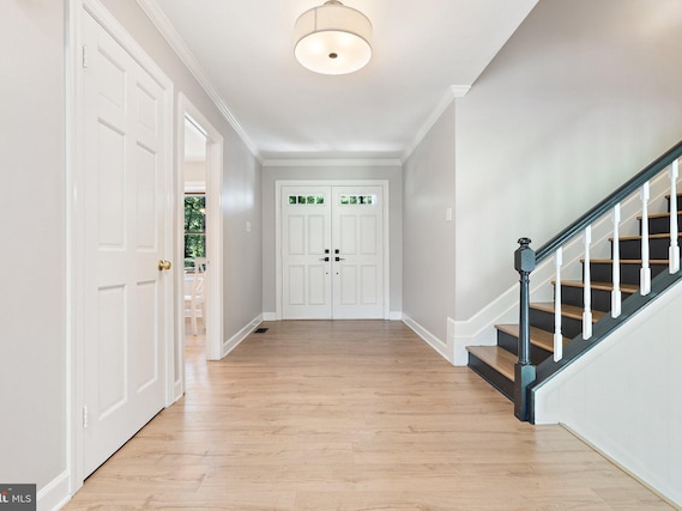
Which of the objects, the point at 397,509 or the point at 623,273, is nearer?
the point at 397,509

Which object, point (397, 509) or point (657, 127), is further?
point (657, 127)

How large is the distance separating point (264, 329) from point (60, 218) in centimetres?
366

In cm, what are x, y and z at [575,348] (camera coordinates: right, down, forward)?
(132, 53, 210)

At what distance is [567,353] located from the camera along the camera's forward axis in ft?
6.93

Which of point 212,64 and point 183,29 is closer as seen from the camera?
point 183,29

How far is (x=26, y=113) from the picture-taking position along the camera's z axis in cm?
123

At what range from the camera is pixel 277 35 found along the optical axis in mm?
2335

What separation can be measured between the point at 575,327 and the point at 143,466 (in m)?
2.61

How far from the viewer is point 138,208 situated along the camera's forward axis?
198cm

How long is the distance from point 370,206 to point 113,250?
14.0 feet

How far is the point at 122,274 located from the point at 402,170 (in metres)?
4.48

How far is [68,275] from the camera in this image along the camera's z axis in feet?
4.65

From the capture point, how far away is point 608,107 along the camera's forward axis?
327cm

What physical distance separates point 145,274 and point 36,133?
939mm

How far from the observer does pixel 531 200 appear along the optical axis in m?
3.20

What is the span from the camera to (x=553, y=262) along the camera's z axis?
323 cm

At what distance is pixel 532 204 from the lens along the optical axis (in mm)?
3205

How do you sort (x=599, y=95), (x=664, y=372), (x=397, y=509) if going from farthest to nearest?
(x=599, y=95) → (x=664, y=372) → (x=397, y=509)

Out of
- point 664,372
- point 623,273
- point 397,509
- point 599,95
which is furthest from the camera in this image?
point 599,95

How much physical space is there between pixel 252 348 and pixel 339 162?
10.0 ft

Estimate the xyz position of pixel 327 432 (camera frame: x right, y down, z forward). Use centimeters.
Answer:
(-7, 95, 200)

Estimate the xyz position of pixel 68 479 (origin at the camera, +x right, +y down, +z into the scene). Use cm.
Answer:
(-105, 87, 143)
